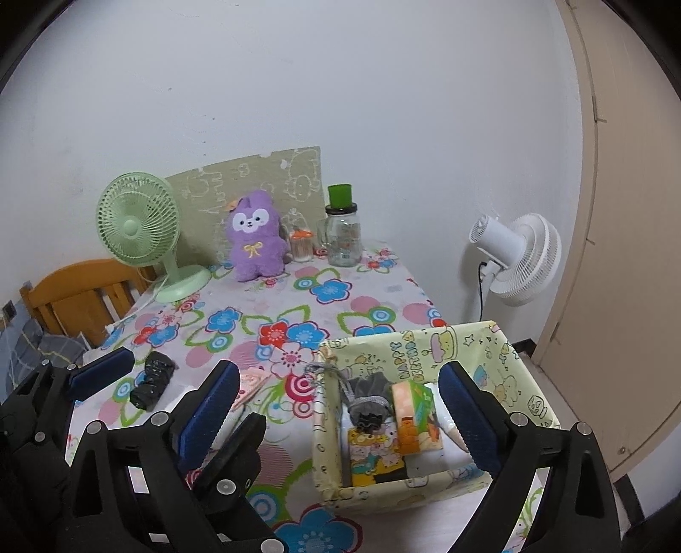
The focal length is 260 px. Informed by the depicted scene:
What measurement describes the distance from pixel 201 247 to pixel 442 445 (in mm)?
733

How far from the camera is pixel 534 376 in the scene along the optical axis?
101.7cm

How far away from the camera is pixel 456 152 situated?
624mm

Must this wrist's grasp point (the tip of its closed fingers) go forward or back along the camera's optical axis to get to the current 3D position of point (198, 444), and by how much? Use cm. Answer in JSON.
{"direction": "back", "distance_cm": 6.2}

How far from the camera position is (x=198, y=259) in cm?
69.1

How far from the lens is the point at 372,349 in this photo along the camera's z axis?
255mm

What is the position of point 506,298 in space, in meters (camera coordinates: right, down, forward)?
(0.468, 0.020, 0.625)

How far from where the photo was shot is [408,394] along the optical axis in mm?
223

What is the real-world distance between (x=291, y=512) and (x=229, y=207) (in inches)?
25.18

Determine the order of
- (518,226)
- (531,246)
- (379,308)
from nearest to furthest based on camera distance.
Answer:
(379,308), (531,246), (518,226)

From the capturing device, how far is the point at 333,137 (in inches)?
22.88

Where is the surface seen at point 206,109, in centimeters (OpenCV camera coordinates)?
(-33.6, -46.6, 48.5)

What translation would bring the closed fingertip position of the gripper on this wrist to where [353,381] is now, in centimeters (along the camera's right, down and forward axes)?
(1.4, 5.9, 13.7)

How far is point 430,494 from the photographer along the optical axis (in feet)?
0.410

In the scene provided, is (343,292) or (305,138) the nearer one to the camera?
(343,292)

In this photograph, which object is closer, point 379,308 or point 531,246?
point 379,308

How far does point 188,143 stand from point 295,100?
299mm

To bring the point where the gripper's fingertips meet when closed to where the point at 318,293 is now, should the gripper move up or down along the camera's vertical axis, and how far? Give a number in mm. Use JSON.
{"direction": "up", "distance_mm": 32}

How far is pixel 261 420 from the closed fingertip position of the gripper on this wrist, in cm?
4.9

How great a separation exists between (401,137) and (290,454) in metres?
0.719

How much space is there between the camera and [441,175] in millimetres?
659

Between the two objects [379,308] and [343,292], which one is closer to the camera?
[379,308]

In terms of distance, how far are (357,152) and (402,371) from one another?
56.0 centimetres

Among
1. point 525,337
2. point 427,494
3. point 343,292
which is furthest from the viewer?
point 525,337

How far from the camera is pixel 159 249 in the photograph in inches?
18.24

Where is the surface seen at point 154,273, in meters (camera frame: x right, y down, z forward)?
(-0.579, -0.058, 0.679)

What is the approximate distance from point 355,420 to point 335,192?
1.483 ft
